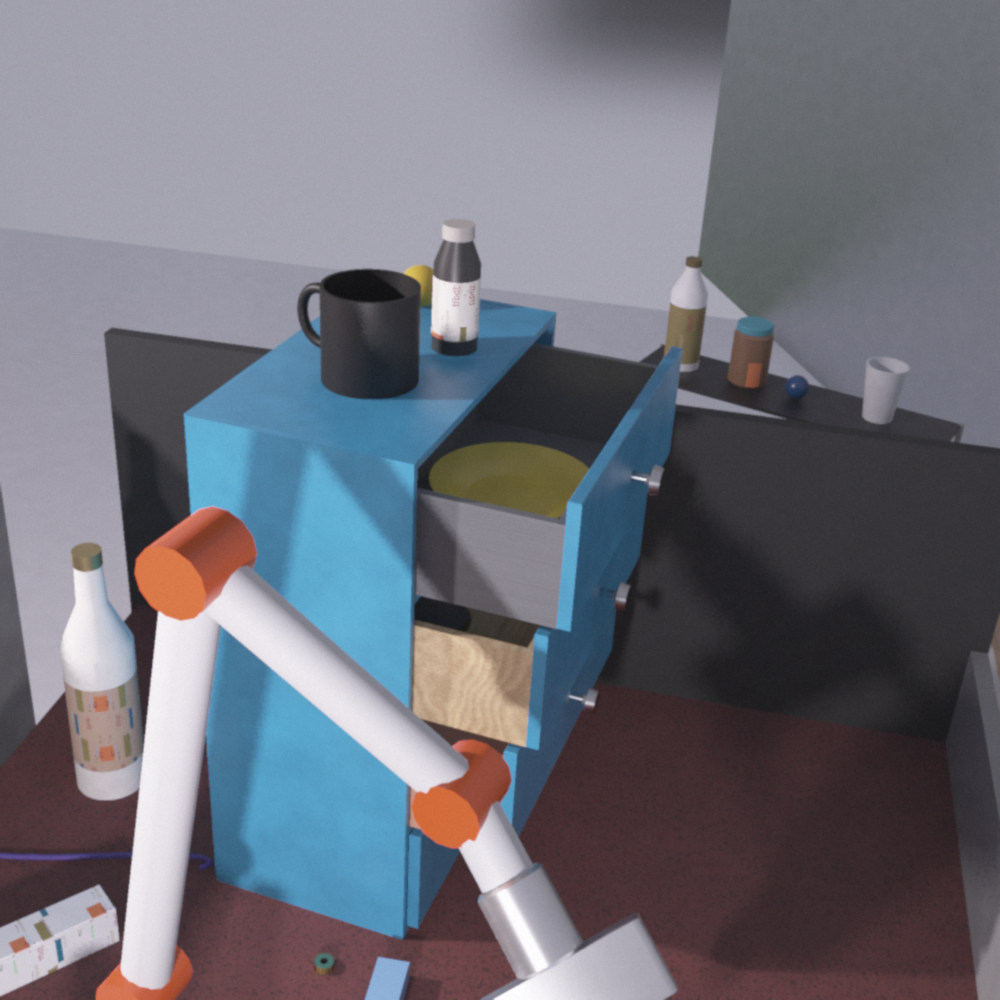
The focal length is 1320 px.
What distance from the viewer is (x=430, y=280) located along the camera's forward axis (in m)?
1.344

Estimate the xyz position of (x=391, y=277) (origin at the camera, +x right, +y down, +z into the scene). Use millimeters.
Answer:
(-98, -201, 1195)

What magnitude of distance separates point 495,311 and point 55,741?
0.726 m

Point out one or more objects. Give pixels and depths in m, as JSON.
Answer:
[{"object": "gear", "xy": [324, 964], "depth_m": 1.272}]

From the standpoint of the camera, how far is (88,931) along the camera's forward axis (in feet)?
4.151

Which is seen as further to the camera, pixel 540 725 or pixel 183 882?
pixel 540 725

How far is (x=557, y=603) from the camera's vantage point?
3.568 ft

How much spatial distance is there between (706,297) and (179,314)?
3204 millimetres

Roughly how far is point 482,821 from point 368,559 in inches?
10.50

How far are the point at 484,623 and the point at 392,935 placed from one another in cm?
32.3

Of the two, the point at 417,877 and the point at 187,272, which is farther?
the point at 187,272

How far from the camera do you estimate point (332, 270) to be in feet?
18.768

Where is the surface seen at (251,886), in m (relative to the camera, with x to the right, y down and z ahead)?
(-0.255, 0.396, 1.358)

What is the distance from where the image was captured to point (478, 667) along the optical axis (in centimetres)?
114.6

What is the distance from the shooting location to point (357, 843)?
1276 millimetres

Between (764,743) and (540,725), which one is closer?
(540,725)

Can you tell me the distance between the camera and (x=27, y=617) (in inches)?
131.34

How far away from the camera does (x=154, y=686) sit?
91.0 centimetres
